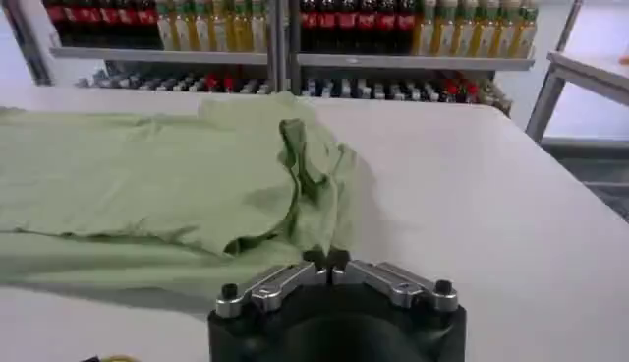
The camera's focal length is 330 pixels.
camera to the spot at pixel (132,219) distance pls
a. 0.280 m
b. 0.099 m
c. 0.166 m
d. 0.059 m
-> a
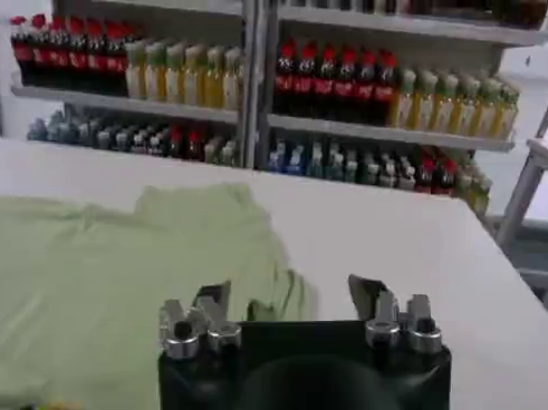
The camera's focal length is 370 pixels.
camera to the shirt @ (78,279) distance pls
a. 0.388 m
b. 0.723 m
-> a
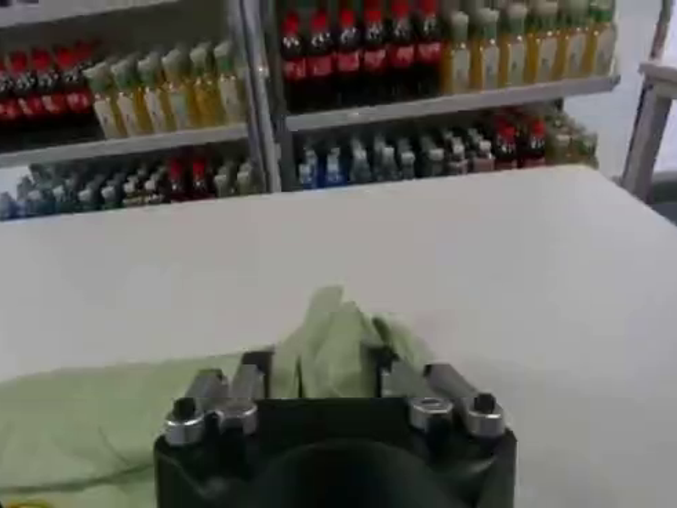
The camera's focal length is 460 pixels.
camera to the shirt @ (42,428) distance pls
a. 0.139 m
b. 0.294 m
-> b
